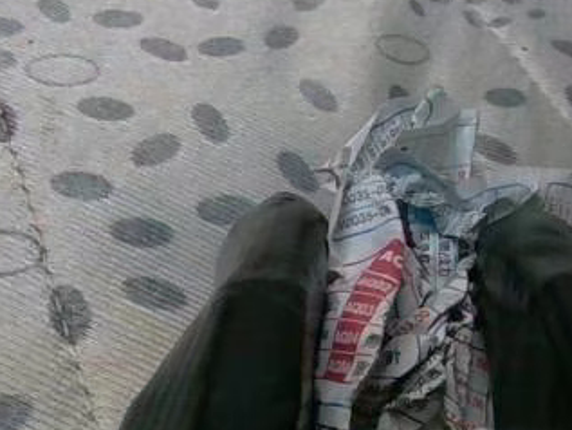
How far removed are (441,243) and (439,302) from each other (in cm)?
1.2

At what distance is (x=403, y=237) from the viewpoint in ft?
0.339

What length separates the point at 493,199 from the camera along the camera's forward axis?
4.58 inches

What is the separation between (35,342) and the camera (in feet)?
0.314

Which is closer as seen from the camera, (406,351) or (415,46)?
(406,351)

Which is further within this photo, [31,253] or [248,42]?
[248,42]

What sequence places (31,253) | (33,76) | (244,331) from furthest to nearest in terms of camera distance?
1. (33,76)
2. (31,253)
3. (244,331)

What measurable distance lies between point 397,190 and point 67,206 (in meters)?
0.050

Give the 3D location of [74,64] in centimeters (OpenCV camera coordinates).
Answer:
(-3.6, -2.5, 12.6)

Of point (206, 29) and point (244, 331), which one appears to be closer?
point (244, 331)

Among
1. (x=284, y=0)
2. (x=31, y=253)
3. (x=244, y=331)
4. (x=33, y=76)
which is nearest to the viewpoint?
(x=244, y=331)

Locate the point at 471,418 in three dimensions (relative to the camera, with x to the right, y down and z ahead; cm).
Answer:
(2.3, 2.5, 9.0)

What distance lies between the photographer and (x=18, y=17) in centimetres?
13.2

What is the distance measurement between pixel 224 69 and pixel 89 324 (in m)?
0.053

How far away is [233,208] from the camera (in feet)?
0.355

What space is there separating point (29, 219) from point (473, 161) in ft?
0.232

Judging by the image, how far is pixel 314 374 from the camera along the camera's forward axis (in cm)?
8.8

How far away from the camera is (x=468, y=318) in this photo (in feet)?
0.319

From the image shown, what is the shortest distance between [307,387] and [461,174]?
0.061 metres

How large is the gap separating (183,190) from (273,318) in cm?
3.8

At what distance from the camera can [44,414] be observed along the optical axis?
90 millimetres

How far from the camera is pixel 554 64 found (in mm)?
145

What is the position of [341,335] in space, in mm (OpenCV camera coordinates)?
(7, 15, 91)
